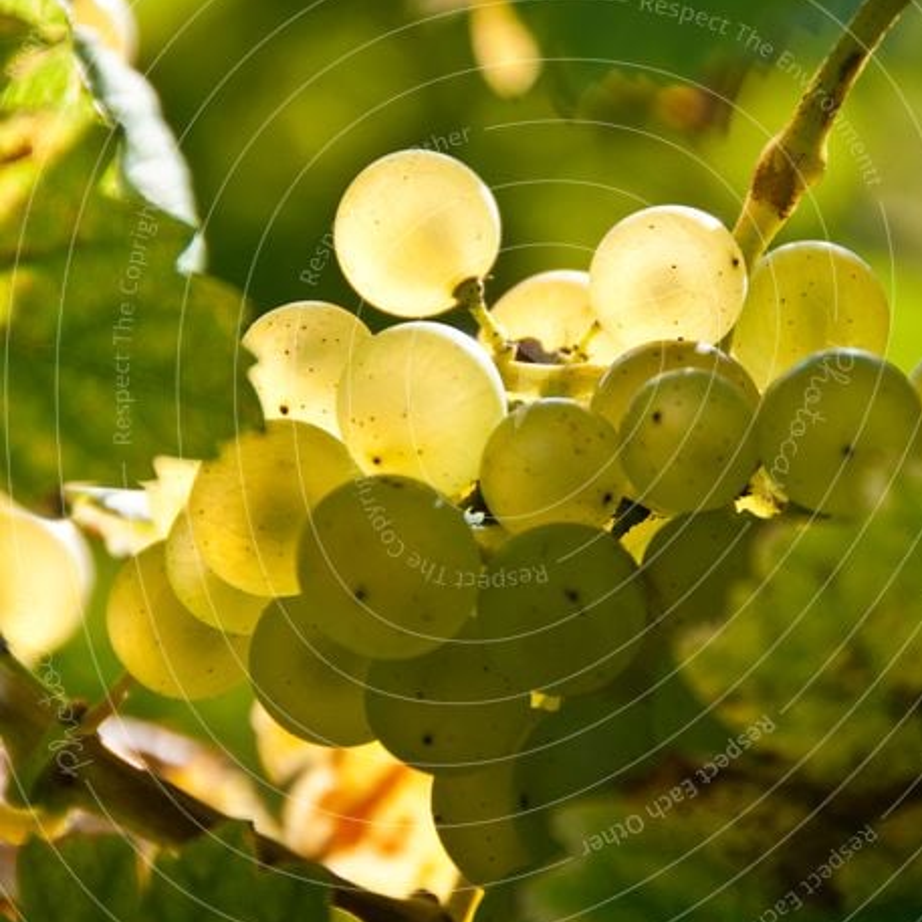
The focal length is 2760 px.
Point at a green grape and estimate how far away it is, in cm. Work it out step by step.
Pixel: (390, 567)
Opposite edges: (331, 495), (444, 640)
Apparent size = √((444 - 331)² + (640 - 495)²) = 184 px
Real size ≈ 1.5 cm
Distance from the camera = focal length × real size / apparent size = 2760 × 1.5 / 184 = 22.5 cm
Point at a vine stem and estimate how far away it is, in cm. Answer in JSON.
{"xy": [828, 101], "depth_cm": 23.3}
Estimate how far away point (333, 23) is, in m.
0.288
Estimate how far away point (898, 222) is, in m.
0.287
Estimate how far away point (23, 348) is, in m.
0.239
